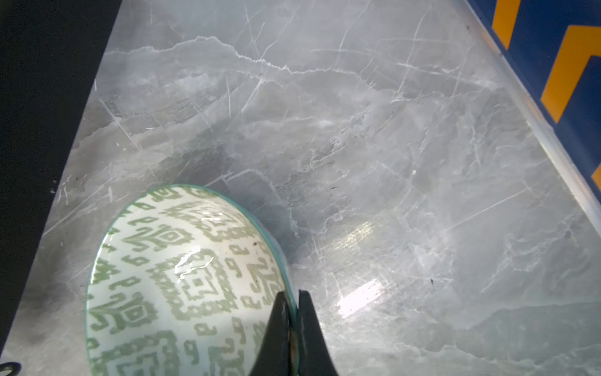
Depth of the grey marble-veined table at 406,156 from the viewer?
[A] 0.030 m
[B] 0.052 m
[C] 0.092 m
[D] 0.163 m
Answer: D
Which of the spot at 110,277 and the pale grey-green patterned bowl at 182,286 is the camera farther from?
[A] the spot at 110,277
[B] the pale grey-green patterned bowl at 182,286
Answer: B
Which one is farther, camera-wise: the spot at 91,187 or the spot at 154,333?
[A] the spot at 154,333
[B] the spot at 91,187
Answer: B
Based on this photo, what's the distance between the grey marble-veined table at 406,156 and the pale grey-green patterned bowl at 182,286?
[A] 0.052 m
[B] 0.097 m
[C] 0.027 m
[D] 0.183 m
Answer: D
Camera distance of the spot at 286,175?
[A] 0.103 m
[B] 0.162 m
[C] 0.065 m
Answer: B
